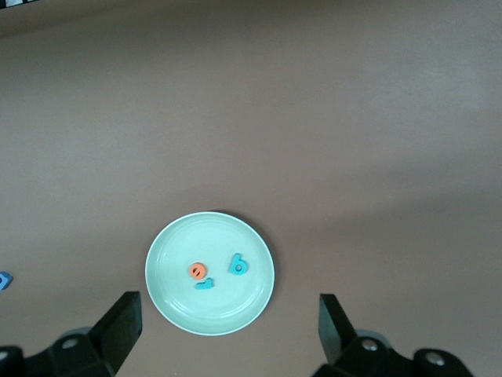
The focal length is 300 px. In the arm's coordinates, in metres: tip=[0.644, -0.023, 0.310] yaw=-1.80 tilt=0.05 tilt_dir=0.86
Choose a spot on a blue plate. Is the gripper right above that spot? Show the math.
Blue plate: pixel (218, 304)
Where the gripper would land: (252, 208)
Gap right in the picture ~ -0.058 m
Gap up in the picture ~ -0.156 m
Picture right, in the arm's axes = (cos(yaw), sin(yaw)) = (cos(-1.80), sin(-1.80)) = (-0.227, -0.974)
Picture up, in the arm's axes = (-sin(yaw), cos(yaw)) = (0.974, -0.227)
Move = gap right * picture right + gap up * picture up = -0.058 * (-0.227, -0.974) + (-0.156) * (0.974, -0.227) = (-0.139, 0.092) m
Target = tip + move = (0.644, -0.023) + (-0.139, 0.092) = (0.505, 0.069) m
Length of the move = sqrt((-0.139)**2 + 0.092**2) = 0.167 m
Lined up (within 0.02 m)? 0.167 >= 0.02, so no
